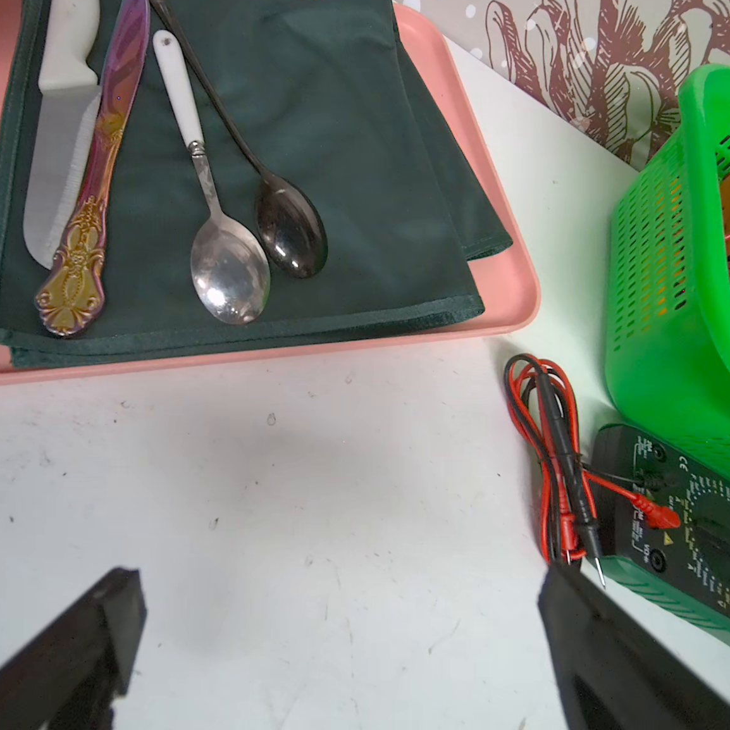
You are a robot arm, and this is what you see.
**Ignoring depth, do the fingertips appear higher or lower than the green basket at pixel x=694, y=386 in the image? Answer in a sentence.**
The fingertips are lower in the image.

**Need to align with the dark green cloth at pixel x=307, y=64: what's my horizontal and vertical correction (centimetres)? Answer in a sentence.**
Slide 2.4 cm left and 11.4 cm up.

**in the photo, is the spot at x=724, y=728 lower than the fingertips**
Yes.

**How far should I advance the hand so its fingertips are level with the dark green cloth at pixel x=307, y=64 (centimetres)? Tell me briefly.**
26.9 cm ahead.

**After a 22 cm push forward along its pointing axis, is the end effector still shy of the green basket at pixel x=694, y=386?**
no

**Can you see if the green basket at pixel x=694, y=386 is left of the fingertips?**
no

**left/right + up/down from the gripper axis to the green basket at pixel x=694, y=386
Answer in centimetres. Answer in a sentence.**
Go 17.8 cm right and 2.8 cm down.

